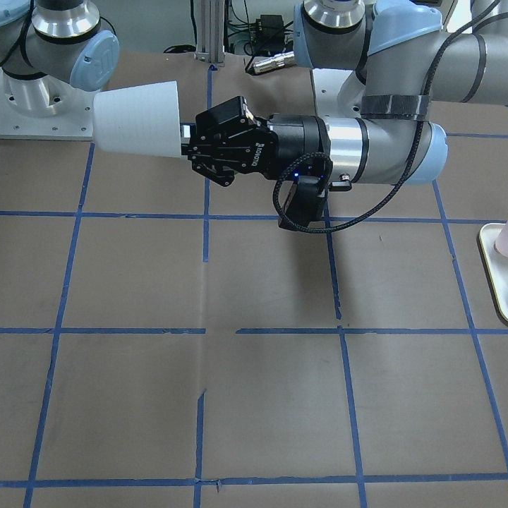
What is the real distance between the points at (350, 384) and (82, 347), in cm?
45.2
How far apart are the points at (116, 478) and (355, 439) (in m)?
0.371
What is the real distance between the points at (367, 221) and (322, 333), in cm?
26.9
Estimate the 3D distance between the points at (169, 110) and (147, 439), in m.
0.517
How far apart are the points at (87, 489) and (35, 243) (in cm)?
44.9
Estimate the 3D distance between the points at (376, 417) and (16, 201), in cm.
77.8
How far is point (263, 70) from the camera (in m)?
1.166
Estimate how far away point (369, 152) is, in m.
0.551
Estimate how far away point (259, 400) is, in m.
0.797
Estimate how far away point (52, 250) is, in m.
0.915
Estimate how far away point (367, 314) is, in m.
0.881
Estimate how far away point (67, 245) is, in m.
0.921
